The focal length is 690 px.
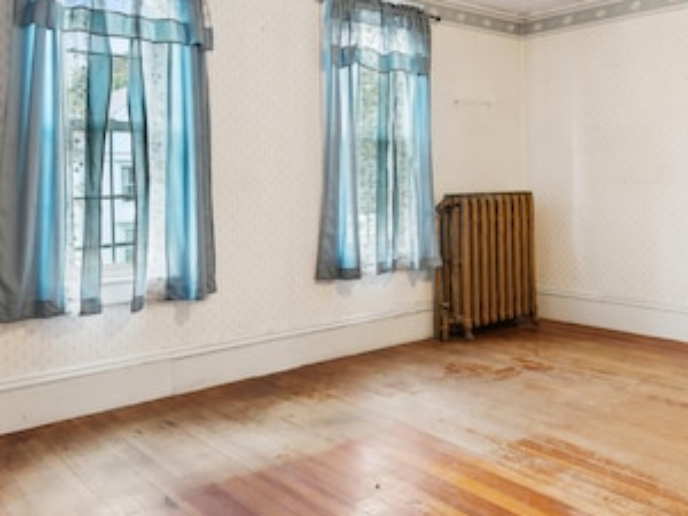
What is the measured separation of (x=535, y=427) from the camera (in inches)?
124

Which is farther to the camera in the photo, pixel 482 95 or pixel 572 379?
pixel 482 95

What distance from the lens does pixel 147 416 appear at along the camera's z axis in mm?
3579

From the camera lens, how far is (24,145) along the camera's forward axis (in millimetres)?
3167

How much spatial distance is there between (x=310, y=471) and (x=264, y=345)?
141 centimetres

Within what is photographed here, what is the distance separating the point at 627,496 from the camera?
2.46 m

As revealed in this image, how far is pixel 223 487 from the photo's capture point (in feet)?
9.02

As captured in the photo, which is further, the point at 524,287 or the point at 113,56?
the point at 524,287

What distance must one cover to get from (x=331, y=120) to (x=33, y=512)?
8.20 ft

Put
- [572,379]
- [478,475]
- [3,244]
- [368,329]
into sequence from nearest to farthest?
[478,475] < [3,244] < [572,379] < [368,329]

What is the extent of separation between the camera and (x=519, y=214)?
5.10 metres

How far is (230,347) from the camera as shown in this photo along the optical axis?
4044 mm

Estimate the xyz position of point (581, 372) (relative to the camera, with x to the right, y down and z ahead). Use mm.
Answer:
(1372, 651, 3951)

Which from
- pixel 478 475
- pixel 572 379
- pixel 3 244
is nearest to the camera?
pixel 478 475

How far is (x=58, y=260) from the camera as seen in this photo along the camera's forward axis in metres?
3.32

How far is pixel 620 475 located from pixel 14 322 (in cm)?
265

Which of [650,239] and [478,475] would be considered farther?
[650,239]

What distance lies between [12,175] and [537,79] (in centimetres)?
378

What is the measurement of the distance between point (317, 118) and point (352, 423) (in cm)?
186

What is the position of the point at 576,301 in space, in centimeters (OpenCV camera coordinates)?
(178, 32, 517)

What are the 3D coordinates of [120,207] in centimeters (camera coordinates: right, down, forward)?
(-107, -26, 351)

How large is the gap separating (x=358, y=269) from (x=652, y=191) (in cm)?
213

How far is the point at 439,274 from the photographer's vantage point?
4.89 meters
